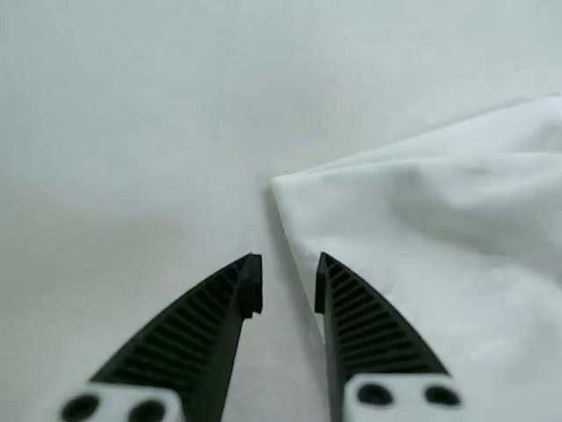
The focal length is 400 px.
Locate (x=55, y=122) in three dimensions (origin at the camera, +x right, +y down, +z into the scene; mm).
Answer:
(-113, -44, 200)

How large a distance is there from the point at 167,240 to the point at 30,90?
0.334 ft

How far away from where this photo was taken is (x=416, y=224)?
0.663 ft

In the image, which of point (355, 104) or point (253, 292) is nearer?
point (253, 292)

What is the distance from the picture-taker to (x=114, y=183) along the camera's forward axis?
0.20 meters

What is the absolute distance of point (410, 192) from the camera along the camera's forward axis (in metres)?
0.20

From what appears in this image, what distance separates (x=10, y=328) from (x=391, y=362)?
7.93 inches

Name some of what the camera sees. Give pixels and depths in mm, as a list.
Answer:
- cloth [439, 229]: 202 mm

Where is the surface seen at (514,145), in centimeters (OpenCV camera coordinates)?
(11.8, -3.3, 20.2)

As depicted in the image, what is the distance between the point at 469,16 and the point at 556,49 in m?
0.05

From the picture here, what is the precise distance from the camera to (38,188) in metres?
0.20

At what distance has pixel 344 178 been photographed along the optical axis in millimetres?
202

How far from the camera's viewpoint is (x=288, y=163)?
0.20 metres

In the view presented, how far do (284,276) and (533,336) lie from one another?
0.428ft

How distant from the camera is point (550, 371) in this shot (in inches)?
8.02

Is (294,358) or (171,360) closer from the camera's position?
(171,360)

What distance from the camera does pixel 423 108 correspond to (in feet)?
0.66

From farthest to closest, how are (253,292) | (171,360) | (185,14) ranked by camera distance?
(185,14), (253,292), (171,360)
